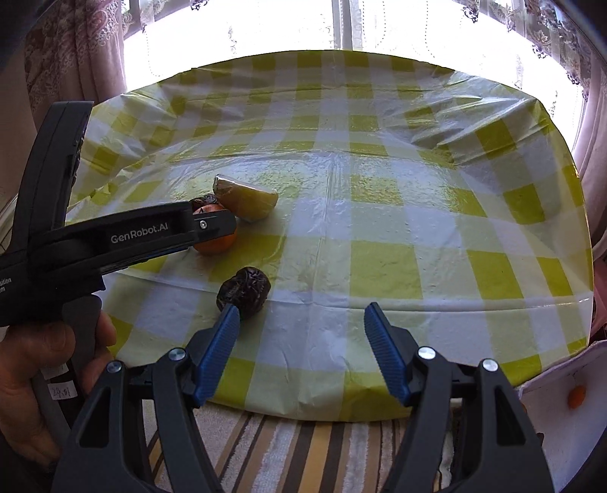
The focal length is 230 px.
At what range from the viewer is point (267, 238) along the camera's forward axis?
20.7cm

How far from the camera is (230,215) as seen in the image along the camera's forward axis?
7.01 inches

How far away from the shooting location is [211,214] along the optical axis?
0.15 metres

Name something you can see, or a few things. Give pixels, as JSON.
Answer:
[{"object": "white box", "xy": [562, 383]}, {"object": "small orange fruit", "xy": [577, 396]}]

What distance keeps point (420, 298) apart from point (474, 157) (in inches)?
10.65

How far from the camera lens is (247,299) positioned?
141 millimetres

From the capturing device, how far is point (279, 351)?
138 mm

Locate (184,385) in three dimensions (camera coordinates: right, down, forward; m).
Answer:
(-0.039, 0.045, 0.060)

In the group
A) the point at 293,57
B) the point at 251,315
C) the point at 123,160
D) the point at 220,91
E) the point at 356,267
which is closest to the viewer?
the point at 251,315

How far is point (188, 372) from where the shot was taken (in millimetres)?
67

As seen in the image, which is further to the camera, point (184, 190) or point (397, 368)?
point (184, 190)

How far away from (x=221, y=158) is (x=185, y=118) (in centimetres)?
27.1

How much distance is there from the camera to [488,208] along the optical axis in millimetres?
221

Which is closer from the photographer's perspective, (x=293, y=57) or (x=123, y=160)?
(x=123, y=160)

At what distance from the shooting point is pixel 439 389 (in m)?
0.05

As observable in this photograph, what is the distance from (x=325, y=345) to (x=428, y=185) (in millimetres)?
229

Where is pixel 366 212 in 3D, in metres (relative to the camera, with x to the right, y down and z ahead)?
(0.062, -0.037, 0.222)

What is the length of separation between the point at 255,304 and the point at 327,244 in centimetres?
8.5
